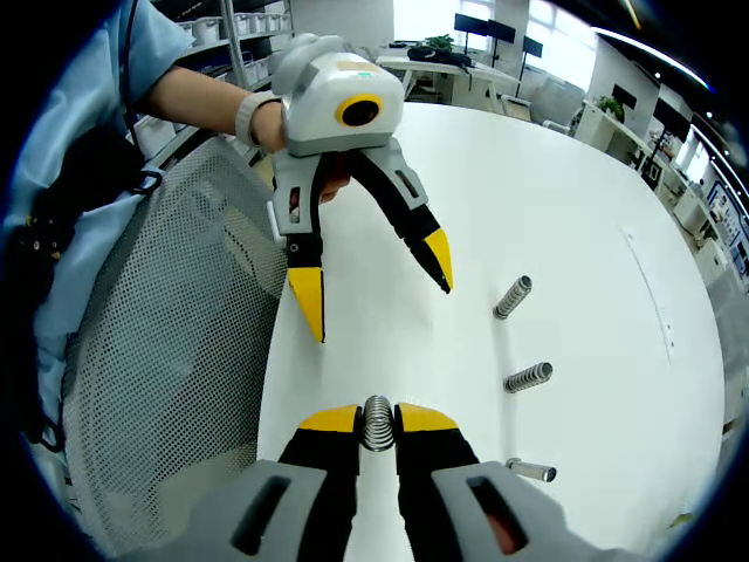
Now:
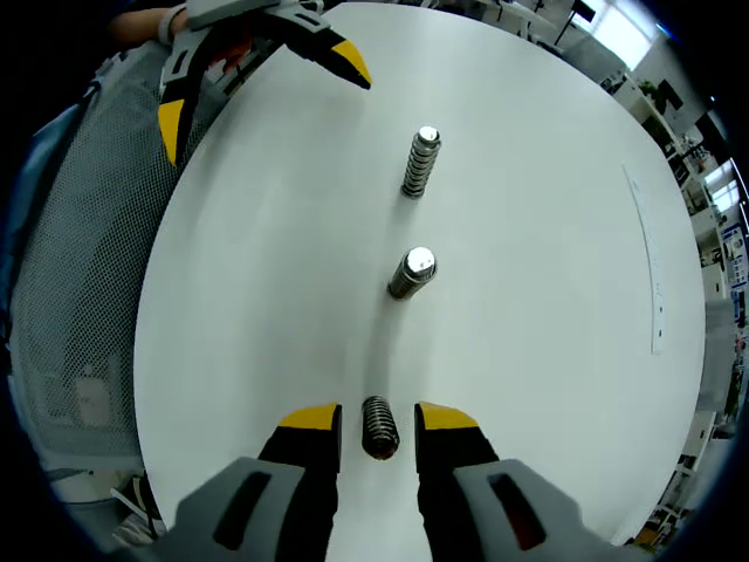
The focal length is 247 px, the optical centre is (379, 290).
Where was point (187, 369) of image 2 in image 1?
hidden
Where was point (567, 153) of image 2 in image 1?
[579, 238]
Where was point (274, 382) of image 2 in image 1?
hidden
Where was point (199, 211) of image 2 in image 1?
[322, 345]
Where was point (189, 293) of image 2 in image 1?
hidden
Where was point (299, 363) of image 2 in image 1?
hidden
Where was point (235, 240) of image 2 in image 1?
[376, 372]
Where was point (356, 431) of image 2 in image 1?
hidden
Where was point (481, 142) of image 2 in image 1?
[528, 256]
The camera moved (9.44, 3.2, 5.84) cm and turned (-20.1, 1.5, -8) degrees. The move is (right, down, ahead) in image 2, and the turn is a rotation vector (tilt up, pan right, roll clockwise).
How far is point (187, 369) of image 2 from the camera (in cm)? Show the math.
Same point in image 1: hidden, so can't triangulate
Estimated depth ≈ 14.0 cm
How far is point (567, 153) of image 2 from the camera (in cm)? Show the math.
Same point in image 1: (579, 238)
Lens distortion: too large to triangulate
Estimated depth ≈ 19.8 cm
